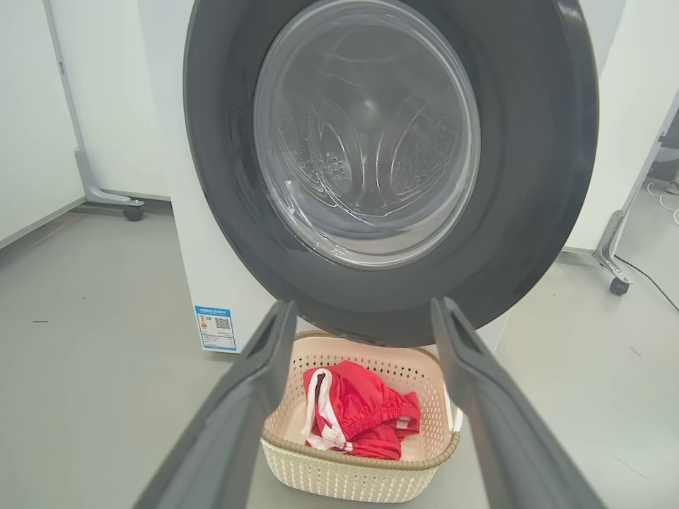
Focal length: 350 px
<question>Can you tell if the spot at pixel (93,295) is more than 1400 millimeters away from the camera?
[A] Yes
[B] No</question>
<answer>B</answer>
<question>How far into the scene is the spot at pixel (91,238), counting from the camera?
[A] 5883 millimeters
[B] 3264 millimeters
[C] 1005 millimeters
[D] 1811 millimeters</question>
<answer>C</answer>
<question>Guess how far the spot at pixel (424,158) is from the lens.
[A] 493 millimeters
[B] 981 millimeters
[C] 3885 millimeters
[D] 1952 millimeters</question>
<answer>A</answer>
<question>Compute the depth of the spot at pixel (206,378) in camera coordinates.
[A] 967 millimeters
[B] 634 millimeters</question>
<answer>B</answer>
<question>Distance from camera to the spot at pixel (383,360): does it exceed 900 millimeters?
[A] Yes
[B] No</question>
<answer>B</answer>
